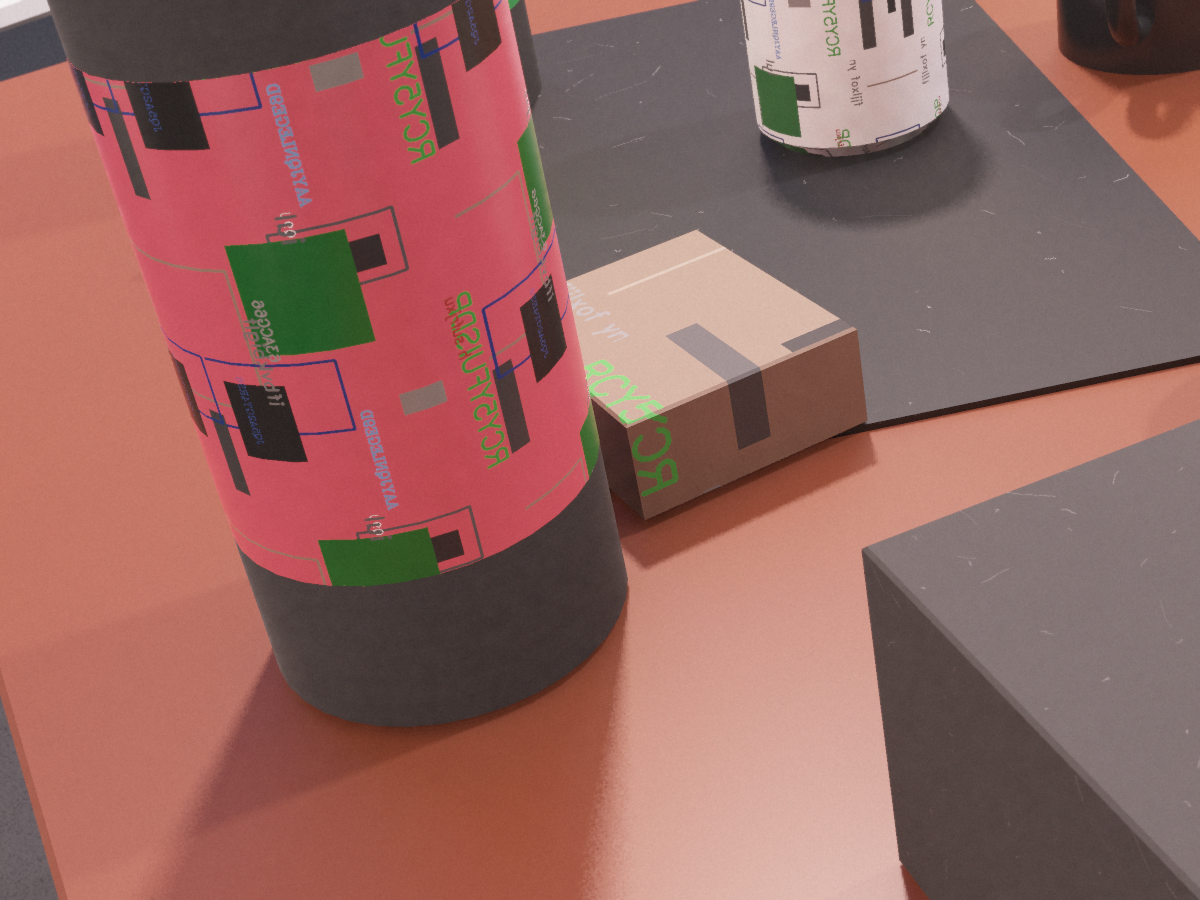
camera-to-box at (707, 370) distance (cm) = 45.6
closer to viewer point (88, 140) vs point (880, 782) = point (880, 782)
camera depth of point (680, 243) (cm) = 52.1
